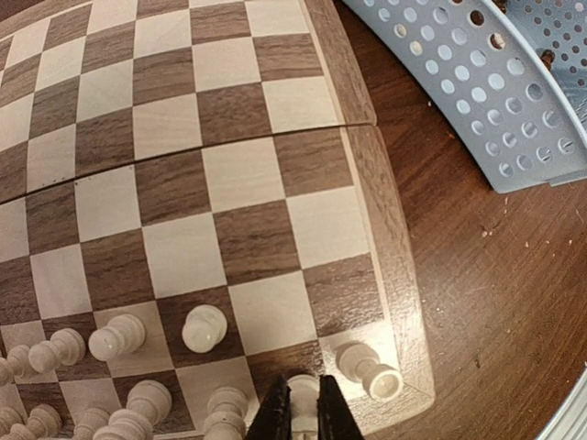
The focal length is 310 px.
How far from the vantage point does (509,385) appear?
0.16m

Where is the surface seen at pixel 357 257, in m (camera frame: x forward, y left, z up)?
(0.129, -0.023, -0.012)

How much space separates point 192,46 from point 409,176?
0.447 ft

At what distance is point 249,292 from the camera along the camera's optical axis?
0.12 meters

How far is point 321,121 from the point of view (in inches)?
5.28

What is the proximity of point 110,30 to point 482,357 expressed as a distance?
11.54 inches

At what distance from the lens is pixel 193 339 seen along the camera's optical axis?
8.9 centimetres

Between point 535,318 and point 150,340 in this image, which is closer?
point 150,340

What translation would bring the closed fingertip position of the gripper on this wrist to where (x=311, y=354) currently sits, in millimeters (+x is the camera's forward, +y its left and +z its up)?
(28, -3, 1)

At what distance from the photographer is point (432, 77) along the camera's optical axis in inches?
6.22

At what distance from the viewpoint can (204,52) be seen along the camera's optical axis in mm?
129

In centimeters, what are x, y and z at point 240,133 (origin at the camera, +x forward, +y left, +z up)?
(12.7, 2.6, 4.1)

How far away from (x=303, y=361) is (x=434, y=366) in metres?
0.09

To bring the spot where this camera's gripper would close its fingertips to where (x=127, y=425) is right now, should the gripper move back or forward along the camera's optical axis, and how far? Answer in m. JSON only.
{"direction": "back", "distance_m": 0.021}

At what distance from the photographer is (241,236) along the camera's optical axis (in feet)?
0.40

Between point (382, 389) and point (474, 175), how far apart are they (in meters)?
0.15

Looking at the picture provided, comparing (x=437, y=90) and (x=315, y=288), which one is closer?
(x=315, y=288)

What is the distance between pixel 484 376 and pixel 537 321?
6.1cm

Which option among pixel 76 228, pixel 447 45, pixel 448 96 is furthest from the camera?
pixel 448 96

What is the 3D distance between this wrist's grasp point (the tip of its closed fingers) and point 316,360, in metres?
0.03

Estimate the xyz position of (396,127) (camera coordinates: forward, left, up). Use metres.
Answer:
(0.170, -0.056, 0.060)

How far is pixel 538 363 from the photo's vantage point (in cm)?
17.0

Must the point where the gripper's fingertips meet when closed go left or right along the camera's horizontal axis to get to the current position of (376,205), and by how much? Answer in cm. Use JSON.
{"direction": "right", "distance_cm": 3.2}

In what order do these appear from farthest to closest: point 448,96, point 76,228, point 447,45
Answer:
point 448,96
point 447,45
point 76,228

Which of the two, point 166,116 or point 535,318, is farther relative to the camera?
point 535,318

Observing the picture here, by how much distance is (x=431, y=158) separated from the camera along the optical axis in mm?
171

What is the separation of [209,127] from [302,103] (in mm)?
43
